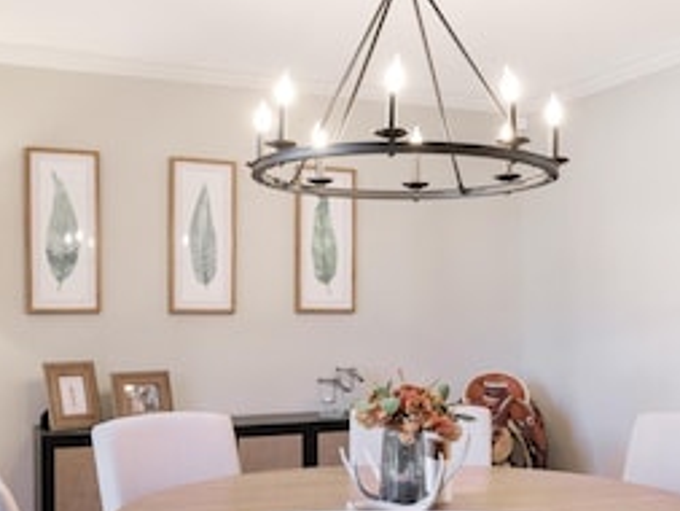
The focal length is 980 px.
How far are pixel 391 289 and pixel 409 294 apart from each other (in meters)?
0.10

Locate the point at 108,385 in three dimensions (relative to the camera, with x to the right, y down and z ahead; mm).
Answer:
(-985, 566, 4228)

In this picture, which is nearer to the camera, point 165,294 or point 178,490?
point 178,490

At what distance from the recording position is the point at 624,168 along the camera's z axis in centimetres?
430

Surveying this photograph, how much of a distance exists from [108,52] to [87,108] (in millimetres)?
259

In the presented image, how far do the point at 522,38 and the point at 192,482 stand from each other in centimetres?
223

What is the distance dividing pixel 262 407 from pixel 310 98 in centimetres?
147

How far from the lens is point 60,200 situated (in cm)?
424

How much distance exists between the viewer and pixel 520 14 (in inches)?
144

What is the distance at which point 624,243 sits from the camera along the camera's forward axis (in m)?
4.28

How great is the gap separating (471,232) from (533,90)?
77cm

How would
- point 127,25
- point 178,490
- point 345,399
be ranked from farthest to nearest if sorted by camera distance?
point 345,399 → point 127,25 → point 178,490

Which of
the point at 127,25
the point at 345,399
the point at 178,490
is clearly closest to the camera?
the point at 178,490

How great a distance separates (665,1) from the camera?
3475 mm

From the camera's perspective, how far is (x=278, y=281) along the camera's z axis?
4608mm

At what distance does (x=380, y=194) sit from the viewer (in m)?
2.70

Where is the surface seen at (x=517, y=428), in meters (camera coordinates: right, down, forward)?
(0.84, 0.82, 4.52)

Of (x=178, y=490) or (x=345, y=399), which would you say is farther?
(x=345, y=399)

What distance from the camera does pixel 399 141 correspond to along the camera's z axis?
6.90ft

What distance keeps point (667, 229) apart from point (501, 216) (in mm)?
1189

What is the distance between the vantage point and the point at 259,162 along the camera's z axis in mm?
2288

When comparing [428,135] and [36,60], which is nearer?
[36,60]

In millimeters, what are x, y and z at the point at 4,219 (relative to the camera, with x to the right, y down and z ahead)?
(-1385, -141, 4165)
